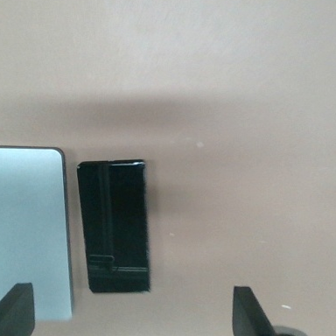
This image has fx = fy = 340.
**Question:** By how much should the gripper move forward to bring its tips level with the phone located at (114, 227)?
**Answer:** around 0.207 m

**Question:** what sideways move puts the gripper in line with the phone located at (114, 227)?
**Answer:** 0.037 m to the left

